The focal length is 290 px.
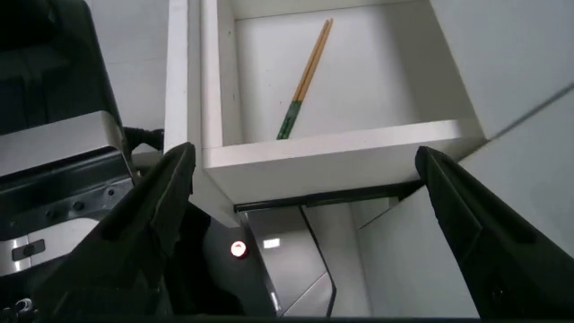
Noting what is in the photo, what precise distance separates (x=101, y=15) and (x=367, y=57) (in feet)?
3.33

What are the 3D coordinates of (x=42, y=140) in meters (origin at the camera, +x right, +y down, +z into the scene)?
(-0.262, -0.018, 0.313)

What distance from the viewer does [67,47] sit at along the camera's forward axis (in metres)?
0.36

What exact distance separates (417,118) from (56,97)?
1.499 feet

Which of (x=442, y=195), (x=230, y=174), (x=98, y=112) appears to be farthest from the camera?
(x=98, y=112)

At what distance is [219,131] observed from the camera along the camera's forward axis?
0.26 metres

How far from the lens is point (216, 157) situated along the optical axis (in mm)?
250

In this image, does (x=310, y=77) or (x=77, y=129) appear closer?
(x=77, y=129)

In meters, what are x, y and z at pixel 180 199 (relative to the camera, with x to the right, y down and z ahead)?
(-0.038, 0.015, 0.106)

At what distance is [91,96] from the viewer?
347 mm

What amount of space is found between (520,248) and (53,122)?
41.5 cm

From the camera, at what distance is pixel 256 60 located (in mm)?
455

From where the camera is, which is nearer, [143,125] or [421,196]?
[421,196]

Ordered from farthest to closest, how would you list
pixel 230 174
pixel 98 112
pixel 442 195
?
pixel 98 112, pixel 230 174, pixel 442 195

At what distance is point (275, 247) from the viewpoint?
0.48 meters

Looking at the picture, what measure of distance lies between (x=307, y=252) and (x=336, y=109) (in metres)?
0.23

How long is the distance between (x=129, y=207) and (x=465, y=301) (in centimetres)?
29.3

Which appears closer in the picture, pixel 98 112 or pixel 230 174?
pixel 230 174

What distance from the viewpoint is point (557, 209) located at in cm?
15.7

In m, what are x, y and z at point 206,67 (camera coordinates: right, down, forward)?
(-0.076, -0.085, 0.279)

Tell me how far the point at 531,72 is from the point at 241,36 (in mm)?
401

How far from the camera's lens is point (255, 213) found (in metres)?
0.50

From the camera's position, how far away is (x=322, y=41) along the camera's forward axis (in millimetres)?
459
